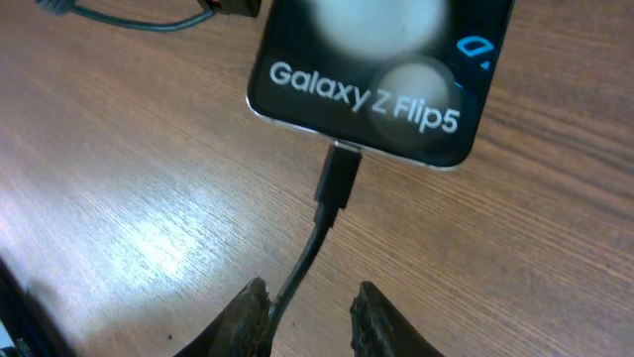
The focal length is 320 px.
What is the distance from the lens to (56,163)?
36.4cm

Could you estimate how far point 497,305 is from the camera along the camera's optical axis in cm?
16.0

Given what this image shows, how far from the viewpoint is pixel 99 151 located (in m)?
0.330

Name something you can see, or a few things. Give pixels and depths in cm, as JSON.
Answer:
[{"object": "phone", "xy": [376, 69], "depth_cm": 9.8}]

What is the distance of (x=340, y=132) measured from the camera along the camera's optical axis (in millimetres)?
98

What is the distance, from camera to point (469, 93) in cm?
9.6

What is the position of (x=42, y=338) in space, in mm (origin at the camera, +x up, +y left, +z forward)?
(-167, 281, 330)

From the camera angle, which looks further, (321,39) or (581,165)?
(581,165)

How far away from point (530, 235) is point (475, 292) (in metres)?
0.039

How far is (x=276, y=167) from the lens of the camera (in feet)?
0.751

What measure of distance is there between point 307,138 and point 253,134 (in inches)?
1.85

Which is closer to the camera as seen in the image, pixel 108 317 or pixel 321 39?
pixel 321 39

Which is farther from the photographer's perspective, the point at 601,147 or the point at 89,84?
the point at 89,84

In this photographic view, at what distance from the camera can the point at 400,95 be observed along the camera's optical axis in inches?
3.82

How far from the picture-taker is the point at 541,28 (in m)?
0.167

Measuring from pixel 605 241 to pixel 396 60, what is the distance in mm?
134

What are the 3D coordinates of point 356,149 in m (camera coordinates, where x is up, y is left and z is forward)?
(0.009, -0.013, 0.103)

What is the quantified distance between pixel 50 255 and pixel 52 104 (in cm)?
17.9
